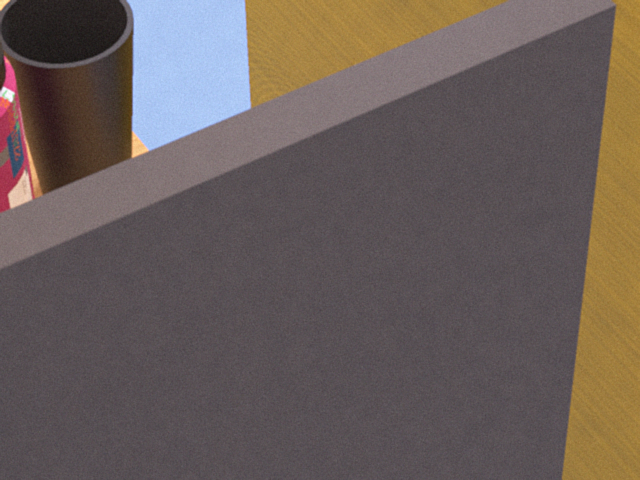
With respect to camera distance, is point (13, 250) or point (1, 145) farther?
point (1, 145)

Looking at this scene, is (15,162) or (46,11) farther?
(46,11)

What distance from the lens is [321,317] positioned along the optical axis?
24.93 inches

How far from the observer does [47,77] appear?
93.4 cm

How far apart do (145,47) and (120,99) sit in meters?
1.390

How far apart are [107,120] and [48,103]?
3.3 cm

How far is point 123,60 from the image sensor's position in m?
0.949

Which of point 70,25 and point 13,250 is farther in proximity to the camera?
point 70,25

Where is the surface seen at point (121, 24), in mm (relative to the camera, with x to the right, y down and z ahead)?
(-98, -106, 971)

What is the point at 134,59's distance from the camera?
232.6 centimetres

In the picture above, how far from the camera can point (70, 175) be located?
3.241 feet

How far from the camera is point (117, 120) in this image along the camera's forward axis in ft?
3.191

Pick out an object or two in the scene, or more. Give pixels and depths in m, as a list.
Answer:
- cup [76, 96]: 0.944 m

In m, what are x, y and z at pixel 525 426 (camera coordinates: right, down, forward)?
(0.078, 0.071, 0.746)

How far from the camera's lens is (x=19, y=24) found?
38.28 inches

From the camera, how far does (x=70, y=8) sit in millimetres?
983

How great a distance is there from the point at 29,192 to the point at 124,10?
10.6 cm

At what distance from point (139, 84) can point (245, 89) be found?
124mm
